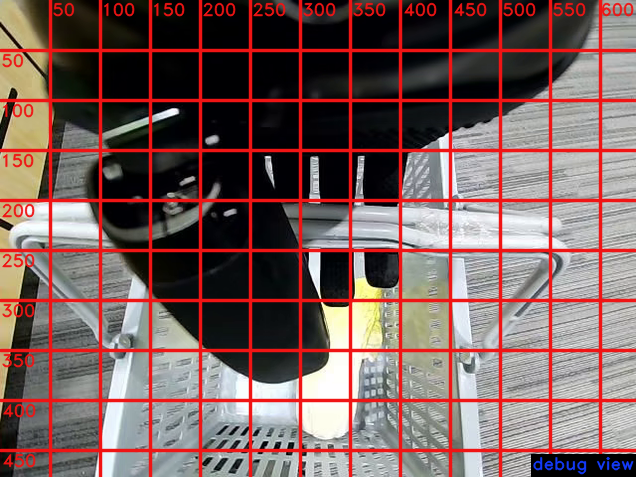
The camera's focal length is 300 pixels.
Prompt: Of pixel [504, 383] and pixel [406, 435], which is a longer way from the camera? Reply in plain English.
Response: For pixel [504, 383] versus pixel [406, 435], the deeper object is pixel [504, 383].

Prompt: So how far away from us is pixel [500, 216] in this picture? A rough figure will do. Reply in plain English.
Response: Measured from the camera, pixel [500, 216] is 107 millimetres away.

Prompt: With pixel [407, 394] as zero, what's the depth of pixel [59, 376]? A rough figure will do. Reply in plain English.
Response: The difference in camera distance, pixel [59, 376] minus pixel [407, 394], is 265 millimetres.

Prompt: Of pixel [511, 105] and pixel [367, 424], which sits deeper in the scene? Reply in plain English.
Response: Of the pair pixel [511, 105] and pixel [367, 424], the one farther out is pixel [367, 424].

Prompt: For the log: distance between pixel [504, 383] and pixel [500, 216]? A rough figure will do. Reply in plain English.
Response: Measured in 3D, the distance from pixel [504, 383] to pixel [500, 216] is 653 millimetres.

